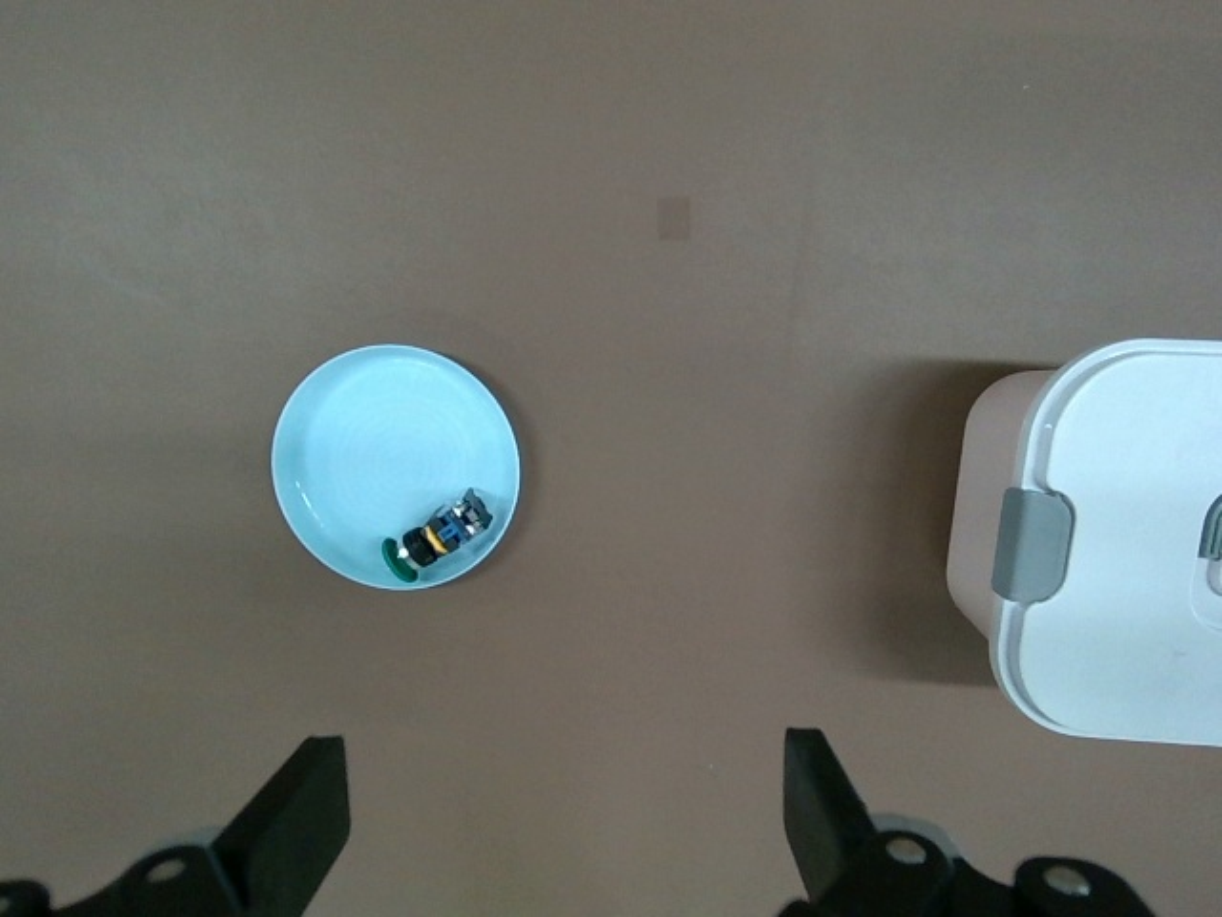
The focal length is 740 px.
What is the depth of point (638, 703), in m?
0.600
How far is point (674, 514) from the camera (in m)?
0.572
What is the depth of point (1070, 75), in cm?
51.6
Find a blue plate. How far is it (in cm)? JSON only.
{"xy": [373, 440], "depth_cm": 56.2}
